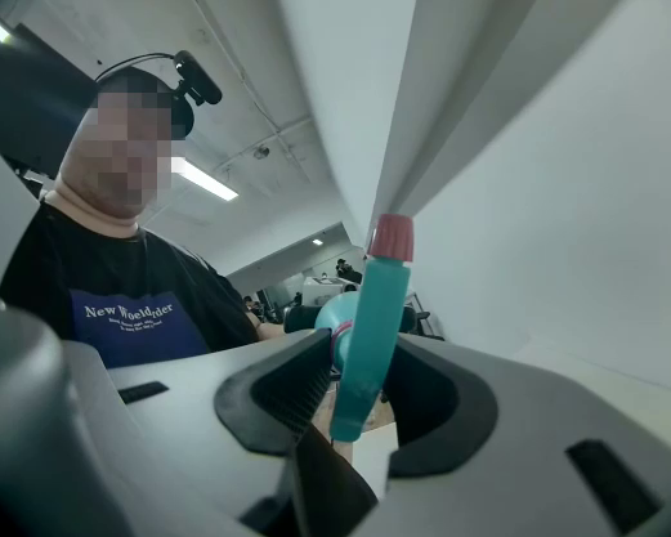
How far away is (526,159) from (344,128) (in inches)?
31.46

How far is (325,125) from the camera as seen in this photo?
4.162 ft

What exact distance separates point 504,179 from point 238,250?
4117mm

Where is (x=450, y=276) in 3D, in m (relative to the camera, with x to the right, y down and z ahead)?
(0.550, 0.050, 0.846)

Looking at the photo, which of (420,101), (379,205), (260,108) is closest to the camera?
(420,101)

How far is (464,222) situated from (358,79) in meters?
0.55

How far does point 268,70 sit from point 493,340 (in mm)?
2513

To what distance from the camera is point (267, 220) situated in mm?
3618

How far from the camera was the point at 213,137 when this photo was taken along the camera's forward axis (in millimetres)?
1827

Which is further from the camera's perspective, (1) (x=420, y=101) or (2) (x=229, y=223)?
(2) (x=229, y=223)

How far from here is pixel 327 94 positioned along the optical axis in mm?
738

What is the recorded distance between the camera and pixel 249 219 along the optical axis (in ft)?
11.96

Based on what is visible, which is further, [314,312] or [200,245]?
[200,245]

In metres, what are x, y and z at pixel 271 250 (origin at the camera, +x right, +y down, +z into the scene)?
(-1.230, -0.325, 3.630)

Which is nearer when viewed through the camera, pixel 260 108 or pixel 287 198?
pixel 260 108

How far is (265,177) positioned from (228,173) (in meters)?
0.64

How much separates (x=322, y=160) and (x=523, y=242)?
124.97 inches

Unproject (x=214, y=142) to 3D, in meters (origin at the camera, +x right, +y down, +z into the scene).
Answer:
(-1.531, -1.476, 1.892)

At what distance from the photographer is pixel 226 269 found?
3.75 metres

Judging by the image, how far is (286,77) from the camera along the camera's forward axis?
1332 mm

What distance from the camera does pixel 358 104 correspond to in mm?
472

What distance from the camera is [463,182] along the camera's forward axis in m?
0.45

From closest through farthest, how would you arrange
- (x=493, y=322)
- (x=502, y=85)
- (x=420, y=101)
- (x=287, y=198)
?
1. (x=502, y=85)
2. (x=420, y=101)
3. (x=493, y=322)
4. (x=287, y=198)
